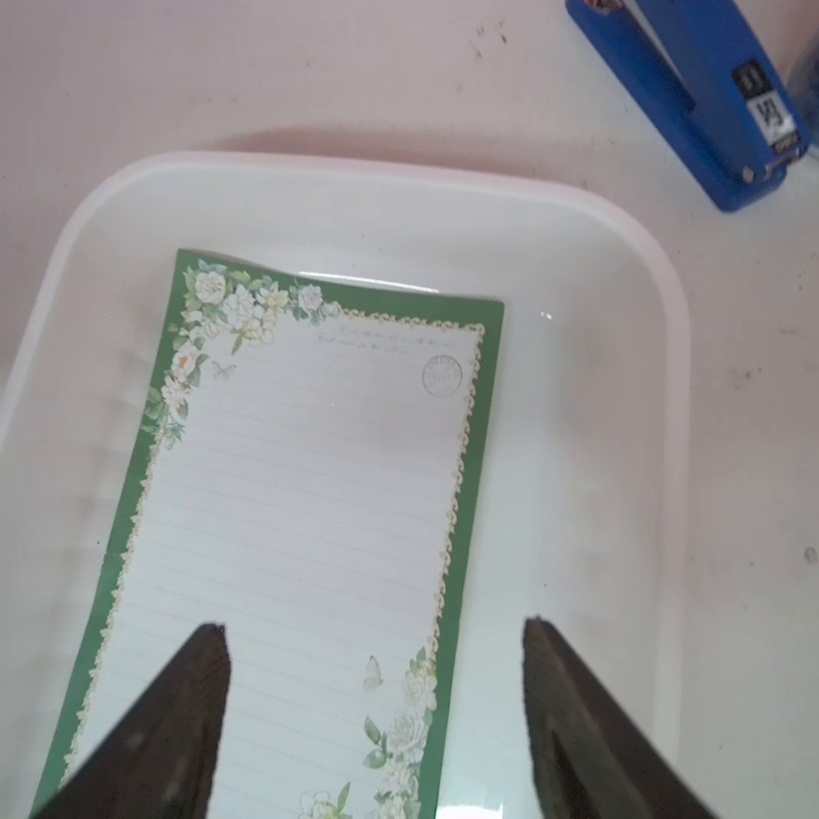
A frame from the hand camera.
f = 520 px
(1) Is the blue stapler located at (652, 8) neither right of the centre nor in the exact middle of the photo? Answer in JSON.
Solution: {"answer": "no"}
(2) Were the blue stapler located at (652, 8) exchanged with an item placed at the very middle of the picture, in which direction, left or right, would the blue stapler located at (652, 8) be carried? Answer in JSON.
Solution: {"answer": "left"}
